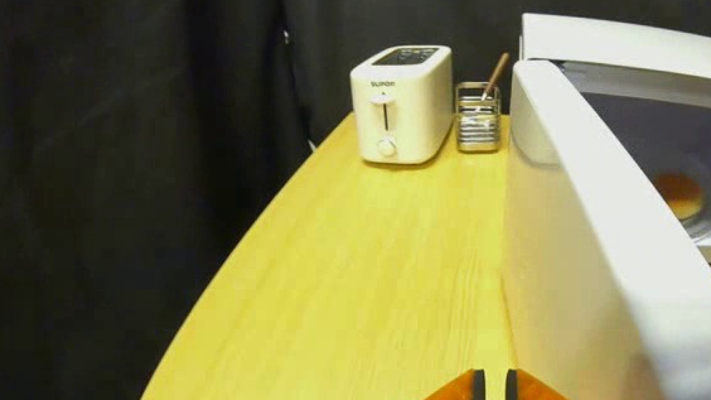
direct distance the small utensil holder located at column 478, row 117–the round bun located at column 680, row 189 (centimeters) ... 35
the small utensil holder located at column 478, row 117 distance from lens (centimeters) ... 62
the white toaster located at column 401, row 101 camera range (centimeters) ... 55
